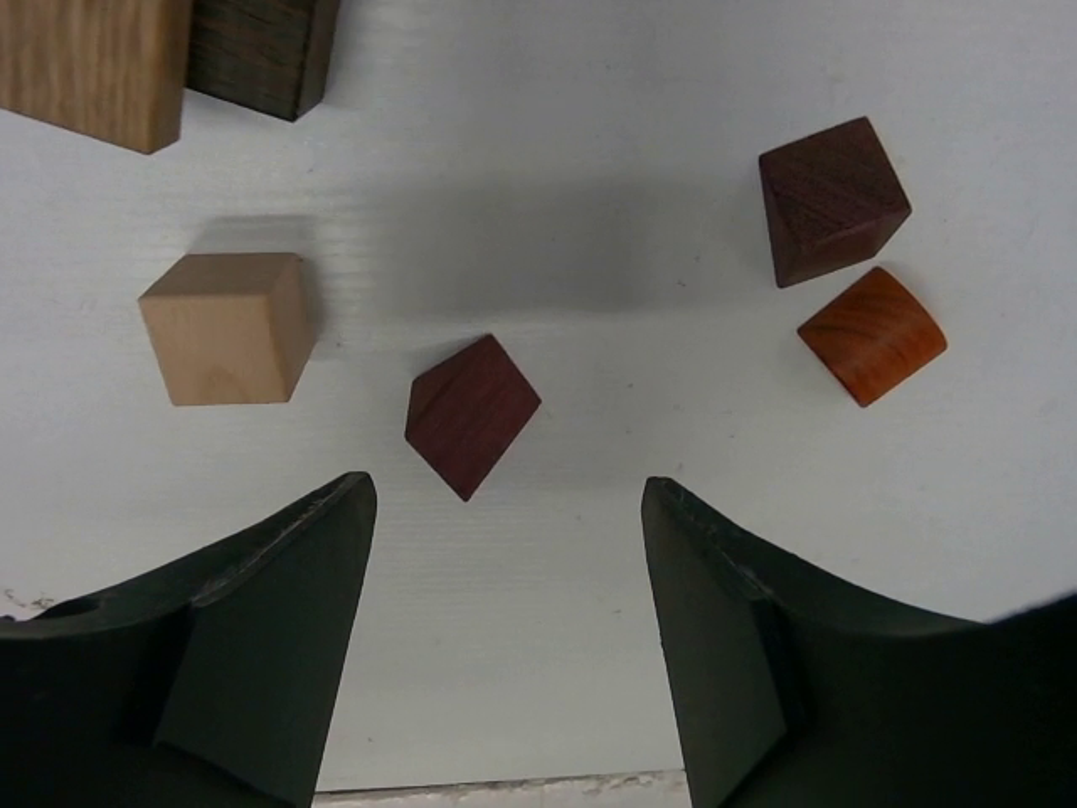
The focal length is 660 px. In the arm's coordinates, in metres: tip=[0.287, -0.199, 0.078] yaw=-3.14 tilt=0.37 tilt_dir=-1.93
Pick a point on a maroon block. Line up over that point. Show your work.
Maroon block: at (472, 414)
Spot straight below the gripper: (490, 386)
Offset right in the image ≈ -0.006 m
Offset up in the image ≈ -0.005 m
Image right, in the arm's axes = (cos(yaw), sin(yaw)) = (cos(-3.14), sin(-3.14)) = (-1.000, -0.002)
Image up, in the arm's axes = (-sin(yaw), cos(yaw)) = (0.002, -1.000)
Move = offset right × image right + offset up × image up = -0.006 × (-1.000, -0.002) + (-0.005) × (0.002, -1.000) = (0.006, 0.005) m
Goal = tip + move = (0.287, -0.199) + (0.006, 0.005) = (0.293, -0.194) m
Distance to move = √(0.006² + 0.005²) = 0.008 m
Lined up to begin with (within 0.02 m)? 0.008 < 0.02, so yes
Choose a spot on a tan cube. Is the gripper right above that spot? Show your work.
Tan cube: at (228, 330)
Spot straight below the gripper: (490, 386)
Offset right in the image ≈ -0.063 m
Offset up in the image ≈ 0.029 m
Image right, in the arm's axes = (cos(yaw), sin(yaw)) = (cos(-3.14), sin(-3.14)) = (-1.000, -0.002)
Image up, in the arm's axes = (-sin(yaw), cos(yaw)) = (0.002, -1.000)
Move = offset right × image right + offset up × image up = -0.063 × (-1.000, -0.002) + 0.029 × (0.002, -1.000) = (0.063, -0.029) m
Goal = tip + move = (0.287, -0.199) + (0.063, -0.029) = (0.350, -0.228) m
Distance to move = √(0.063² + (-0.029)²) = 0.069 m
Lined up (within 0.02 m)? 0.069 ≥ 0.02, so no
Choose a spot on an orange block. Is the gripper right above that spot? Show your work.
Orange block: at (870, 334)
Spot straight below the gripper: (490, 386)
Offset right in the image ≈ 0.110 m
Offset up in the image ≈ 0.015 m
Image right, in the arm's axes = (cos(yaw), sin(yaw)) = (cos(-3.14), sin(-3.14)) = (-1.000, -0.002)
Image up, in the arm's axes = (-sin(yaw), cos(yaw)) = (0.002, -1.000)
Move = offset right × image right + offset up × image up = 0.110 × (-1.000, -0.002) + 0.015 × (0.002, -1.000) = (-0.110, -0.015) m
Goal = tip + move = (0.287, -0.199) + (-0.110, -0.015) = (0.177, -0.214) m
Distance to move = √((-0.110)² + (-0.015)²) = 0.111 m
Lined up (within 0.02 m)? 0.111 ≥ 0.02, so no
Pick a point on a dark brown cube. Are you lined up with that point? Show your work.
Dark brown cube: at (832, 197)
Spot straight below the gripper: (490, 386)
Offset right in the image ≈ 0.088 m
Offset up in the image ≈ 0.054 m
Image right, in the arm's axes = (cos(yaw), sin(yaw)) = (cos(-3.14), sin(-3.14)) = (-1.000, -0.002)
Image up, in the arm's axes = (-sin(yaw), cos(yaw)) = (0.002, -1.000)
Move = offset right × image right + offset up × image up = 0.088 × (-1.000, -0.002) + 0.054 × (0.002, -1.000) = (-0.088, -0.054) m
Goal = tip + move = (0.287, -0.199) + (-0.088, -0.054) = (0.199, -0.253) m
Distance to move = √((-0.088)² + (-0.054)²) = 0.103 m
Lined up (within 0.02 m)? 0.103 ≥ 0.02, so no
